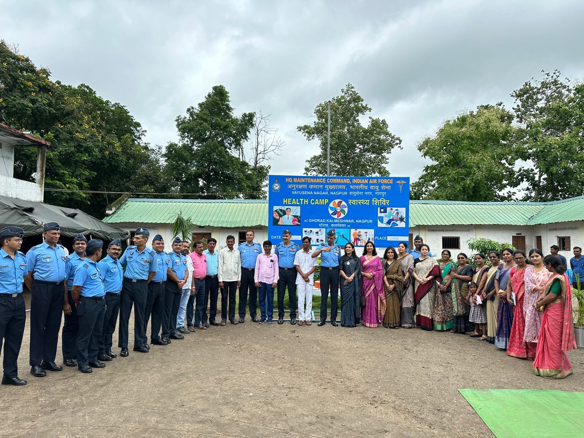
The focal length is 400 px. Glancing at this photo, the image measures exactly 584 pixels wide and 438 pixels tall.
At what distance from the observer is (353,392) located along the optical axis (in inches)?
163

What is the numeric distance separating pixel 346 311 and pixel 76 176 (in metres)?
18.1

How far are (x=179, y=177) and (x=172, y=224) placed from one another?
20.8 ft

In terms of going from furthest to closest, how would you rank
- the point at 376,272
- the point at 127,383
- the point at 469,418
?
the point at 376,272 > the point at 127,383 > the point at 469,418

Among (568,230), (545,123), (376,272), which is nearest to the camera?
(376,272)

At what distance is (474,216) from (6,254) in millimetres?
17870

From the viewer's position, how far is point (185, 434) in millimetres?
3102

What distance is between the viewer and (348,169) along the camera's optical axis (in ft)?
83.7

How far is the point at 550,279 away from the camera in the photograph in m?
4.81

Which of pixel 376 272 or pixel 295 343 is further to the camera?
pixel 376 272

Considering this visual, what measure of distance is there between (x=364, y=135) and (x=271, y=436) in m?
23.7

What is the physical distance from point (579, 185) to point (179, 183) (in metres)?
21.5

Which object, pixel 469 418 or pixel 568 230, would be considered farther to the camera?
pixel 568 230

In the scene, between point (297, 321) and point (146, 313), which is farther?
point (297, 321)

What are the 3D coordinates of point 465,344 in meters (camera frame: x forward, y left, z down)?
(6.27, -2.70, 1.95)

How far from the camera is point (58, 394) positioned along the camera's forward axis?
385 cm

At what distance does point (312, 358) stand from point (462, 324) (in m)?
3.14

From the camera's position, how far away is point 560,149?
65.7ft

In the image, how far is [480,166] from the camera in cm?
2164

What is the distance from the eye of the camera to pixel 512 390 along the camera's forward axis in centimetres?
421

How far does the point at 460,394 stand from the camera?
13.5 ft

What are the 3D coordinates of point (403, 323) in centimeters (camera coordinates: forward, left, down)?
(732, -202, 189)

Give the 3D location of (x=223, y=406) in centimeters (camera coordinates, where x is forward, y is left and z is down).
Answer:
(365, 62, 170)
